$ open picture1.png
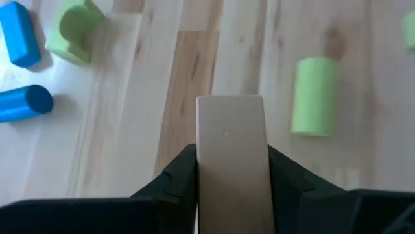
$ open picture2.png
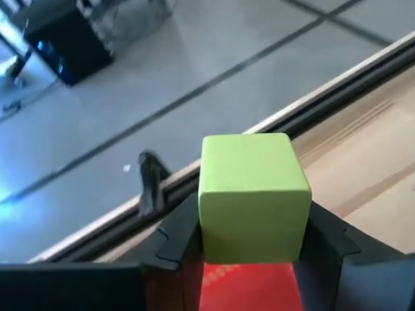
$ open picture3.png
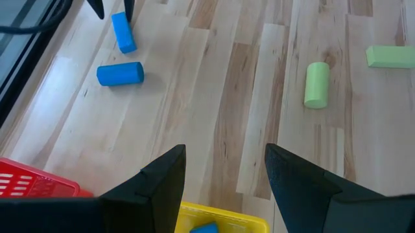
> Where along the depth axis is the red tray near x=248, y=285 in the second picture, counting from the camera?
Approximately 22.0 cm.
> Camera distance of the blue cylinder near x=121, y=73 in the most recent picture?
Approximately 30.9 cm.
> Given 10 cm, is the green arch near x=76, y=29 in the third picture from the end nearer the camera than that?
No.
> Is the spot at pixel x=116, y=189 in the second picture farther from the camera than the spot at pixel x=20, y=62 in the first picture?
Yes.
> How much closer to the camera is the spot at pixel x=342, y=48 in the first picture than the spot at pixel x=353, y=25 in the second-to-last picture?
162.1 cm.
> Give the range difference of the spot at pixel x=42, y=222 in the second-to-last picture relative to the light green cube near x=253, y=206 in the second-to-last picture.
Approximately 155.3 cm.
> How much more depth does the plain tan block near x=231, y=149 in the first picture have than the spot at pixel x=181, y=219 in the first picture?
Approximately 2.3 cm.
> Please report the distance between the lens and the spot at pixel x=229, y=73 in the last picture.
Approximately 32.9 cm.
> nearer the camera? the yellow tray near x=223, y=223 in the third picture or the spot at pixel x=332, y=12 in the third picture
The yellow tray near x=223, y=223 in the third picture.
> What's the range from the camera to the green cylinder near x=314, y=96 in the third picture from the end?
Approximately 16.2 cm.
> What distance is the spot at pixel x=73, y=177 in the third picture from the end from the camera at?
Approximately 20.9 cm.
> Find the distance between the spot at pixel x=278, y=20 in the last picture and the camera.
Approximately 35.8 cm.
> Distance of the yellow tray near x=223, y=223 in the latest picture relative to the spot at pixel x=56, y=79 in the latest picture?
Approximately 34.1 cm.
